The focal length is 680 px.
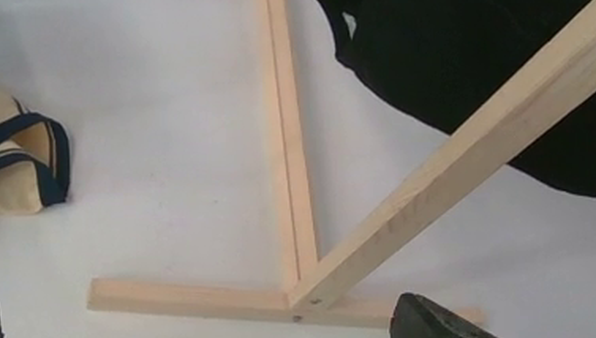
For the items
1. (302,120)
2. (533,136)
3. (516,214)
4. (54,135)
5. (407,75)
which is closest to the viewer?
(533,136)

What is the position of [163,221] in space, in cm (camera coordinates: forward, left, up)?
(44.8, 9.0, -3.5)

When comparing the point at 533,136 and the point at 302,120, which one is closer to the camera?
the point at 533,136

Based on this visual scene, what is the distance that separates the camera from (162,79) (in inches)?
20.09

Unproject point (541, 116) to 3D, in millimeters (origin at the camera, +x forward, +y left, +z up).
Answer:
(269, -89, 19)

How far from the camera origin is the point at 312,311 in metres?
0.44

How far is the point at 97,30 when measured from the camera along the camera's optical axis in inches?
20.09

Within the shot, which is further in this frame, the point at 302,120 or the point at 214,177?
the point at 302,120

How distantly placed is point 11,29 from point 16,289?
0.664 ft

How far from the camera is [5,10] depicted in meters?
0.49

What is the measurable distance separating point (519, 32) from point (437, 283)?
26.7cm

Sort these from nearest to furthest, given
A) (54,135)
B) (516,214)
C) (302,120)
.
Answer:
(54,135), (302,120), (516,214)

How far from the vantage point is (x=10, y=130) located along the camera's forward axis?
414mm

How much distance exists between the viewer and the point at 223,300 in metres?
0.42

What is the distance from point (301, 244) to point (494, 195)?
0.632 feet

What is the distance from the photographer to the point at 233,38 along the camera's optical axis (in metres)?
0.56

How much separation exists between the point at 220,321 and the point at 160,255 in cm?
5.8

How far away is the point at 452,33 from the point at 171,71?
26.9 cm

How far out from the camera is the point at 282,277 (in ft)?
1.52

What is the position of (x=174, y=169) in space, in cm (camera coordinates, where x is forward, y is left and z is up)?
(47.3, 8.7, -0.1)

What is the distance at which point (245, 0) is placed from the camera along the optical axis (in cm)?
58.6

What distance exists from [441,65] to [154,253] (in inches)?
8.64

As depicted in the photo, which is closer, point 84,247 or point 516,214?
point 84,247
